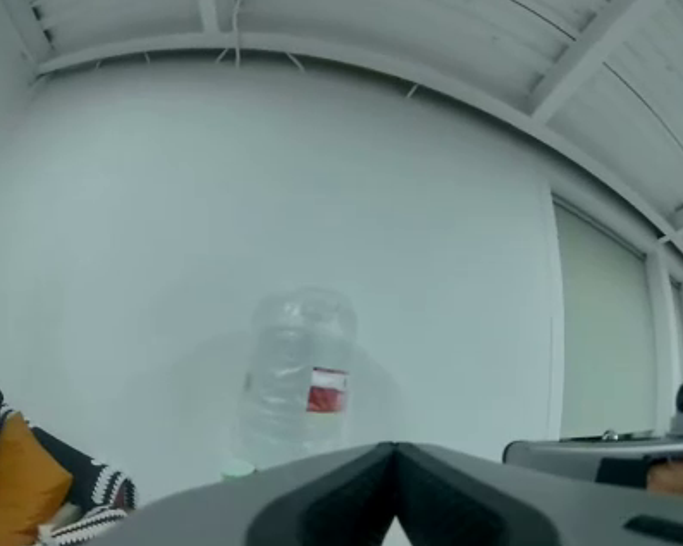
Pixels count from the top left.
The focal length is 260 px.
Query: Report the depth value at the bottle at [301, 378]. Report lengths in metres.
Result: Approx. 0.531 metres.
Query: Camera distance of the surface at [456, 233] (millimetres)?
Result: Approx. 1063 millimetres.
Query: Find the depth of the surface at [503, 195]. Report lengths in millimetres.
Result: Approx. 1200 millimetres.
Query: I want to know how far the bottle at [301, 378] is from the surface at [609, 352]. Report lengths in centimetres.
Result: Approx. 201.0 centimetres.
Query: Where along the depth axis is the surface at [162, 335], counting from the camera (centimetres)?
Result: Approx. 81.6 centimetres.
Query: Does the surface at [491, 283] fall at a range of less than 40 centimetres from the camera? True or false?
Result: False.
